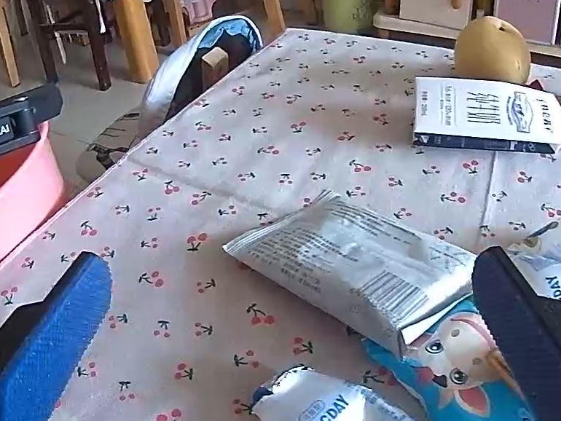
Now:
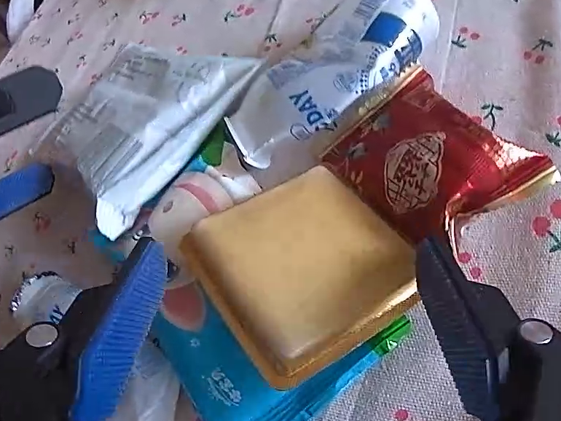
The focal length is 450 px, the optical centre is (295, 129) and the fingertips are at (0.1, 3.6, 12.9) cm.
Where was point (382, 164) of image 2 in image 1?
out of view
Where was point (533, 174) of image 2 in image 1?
out of view
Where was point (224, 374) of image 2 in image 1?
out of view
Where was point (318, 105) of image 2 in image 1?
out of view
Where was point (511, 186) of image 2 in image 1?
out of view
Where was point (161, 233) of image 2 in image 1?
[456, 351]
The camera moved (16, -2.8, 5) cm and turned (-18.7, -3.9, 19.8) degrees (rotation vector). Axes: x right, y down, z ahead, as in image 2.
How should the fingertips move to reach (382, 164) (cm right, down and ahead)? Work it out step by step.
Same point in image 1: out of view, so can't triangulate
Estimated depth ≈ 14.1 cm
Right of the camera = (x − centre x) × depth / focal length = (382 − 295) × 14.1 / 450 = 2.7 cm
Down from the camera = (y − centre y) × depth / focal length = (164 − 129) × 14.1 / 450 = 1.1 cm
Offset = (right, down, depth) − fingertips = (2.7, 1.1, 14.1) − (0.1, 3.6, 12.9) = (2.6, -2.5, 1.2) cm
Between the fingers? no
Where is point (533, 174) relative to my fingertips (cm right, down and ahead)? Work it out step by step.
Same point in image 1: out of view, so can't triangulate
Estimated depth ≈ 11.9 cm
Right of the camera ≈ 7.0 cm
Down from the camera ≈ 1.3 cm
Offset = (right, down, depth) − fingertips = (7.0, 1.3, 11.9) − (0.1, 3.6, 12.9) = (6.9, -2.3, -1.0) cm
Between the fingers? no
